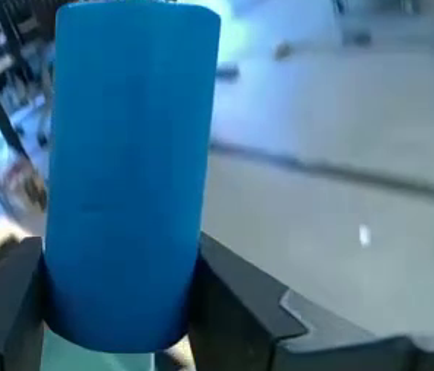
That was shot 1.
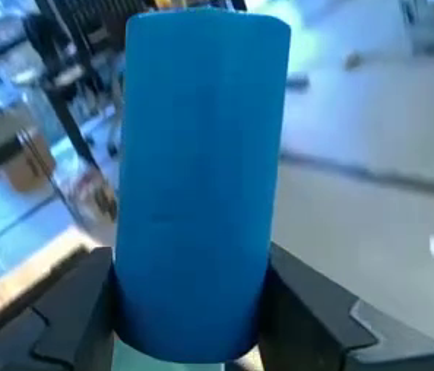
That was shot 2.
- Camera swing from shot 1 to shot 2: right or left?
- left
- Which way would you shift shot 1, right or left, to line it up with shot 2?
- right
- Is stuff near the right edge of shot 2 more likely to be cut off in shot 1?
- no
